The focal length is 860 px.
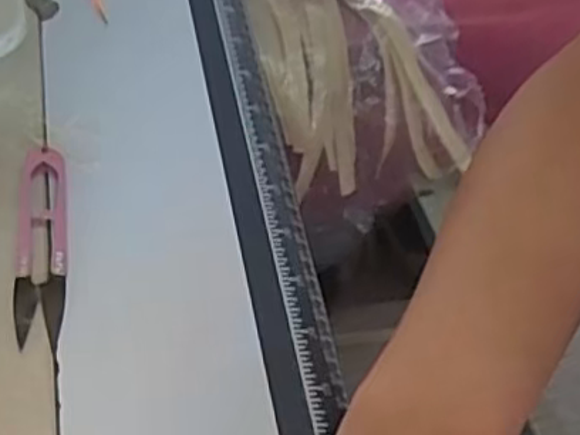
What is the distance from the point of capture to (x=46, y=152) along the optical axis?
390 millimetres

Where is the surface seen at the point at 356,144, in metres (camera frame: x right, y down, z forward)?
(0.051, -0.059, 0.705)

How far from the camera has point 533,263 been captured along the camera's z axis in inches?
12.44

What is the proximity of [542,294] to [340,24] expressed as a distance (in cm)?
44.7

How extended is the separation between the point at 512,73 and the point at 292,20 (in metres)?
0.192

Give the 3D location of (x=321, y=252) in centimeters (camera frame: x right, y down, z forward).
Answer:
(2.7, 3.1, 78.0)

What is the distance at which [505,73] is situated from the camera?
2.454 feet

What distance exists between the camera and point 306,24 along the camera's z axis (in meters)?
0.716

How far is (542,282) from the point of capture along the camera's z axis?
31.4 centimetres

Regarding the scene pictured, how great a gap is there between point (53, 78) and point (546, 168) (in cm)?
24.2

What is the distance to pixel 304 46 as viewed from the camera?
69.7 cm

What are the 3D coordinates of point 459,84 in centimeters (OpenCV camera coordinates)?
(12.7, -10.1, 67.6)

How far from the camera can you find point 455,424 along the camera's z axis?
283mm

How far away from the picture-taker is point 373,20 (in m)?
0.697

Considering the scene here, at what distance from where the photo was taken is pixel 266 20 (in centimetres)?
70.4
